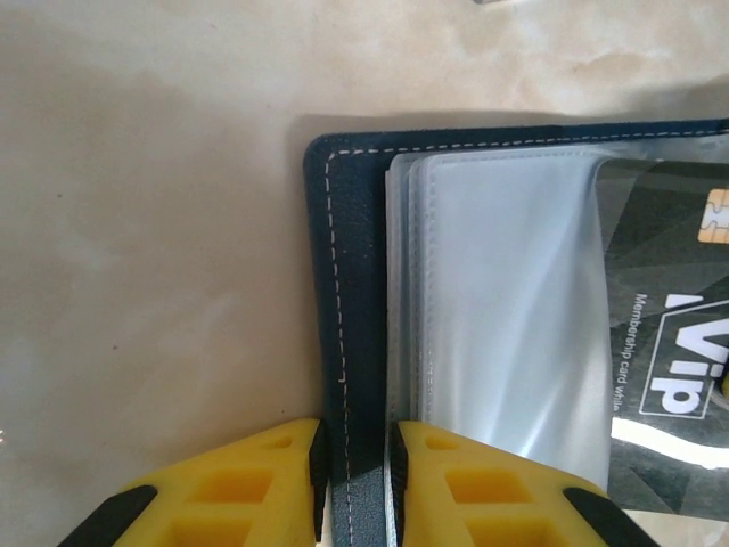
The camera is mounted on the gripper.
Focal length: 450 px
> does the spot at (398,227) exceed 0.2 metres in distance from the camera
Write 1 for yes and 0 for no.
0
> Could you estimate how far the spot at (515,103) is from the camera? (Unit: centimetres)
About 9.3 centimetres.
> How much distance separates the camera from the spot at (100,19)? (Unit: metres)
About 0.062 metres.
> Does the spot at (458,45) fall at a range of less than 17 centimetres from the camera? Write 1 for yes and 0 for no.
1
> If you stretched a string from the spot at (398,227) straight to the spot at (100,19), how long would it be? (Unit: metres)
My estimate is 0.055 metres.
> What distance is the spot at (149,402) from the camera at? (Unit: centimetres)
Roughly 7.8 centimetres from the viewpoint.
